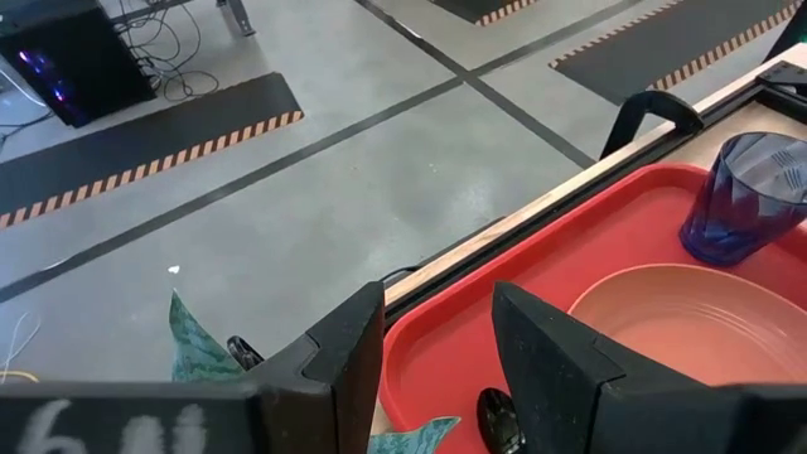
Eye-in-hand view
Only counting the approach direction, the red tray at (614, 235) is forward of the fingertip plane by 33.2 cm.
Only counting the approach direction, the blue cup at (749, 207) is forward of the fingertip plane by 24.3 cm.
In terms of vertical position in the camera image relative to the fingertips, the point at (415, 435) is further down.
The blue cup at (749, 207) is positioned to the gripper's right.
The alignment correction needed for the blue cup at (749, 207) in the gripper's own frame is 28.9 cm to the right and 4.6 cm down.
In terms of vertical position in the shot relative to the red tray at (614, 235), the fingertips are further down.
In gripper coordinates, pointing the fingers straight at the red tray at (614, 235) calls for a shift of 22.2 cm to the right and 10.5 cm down.
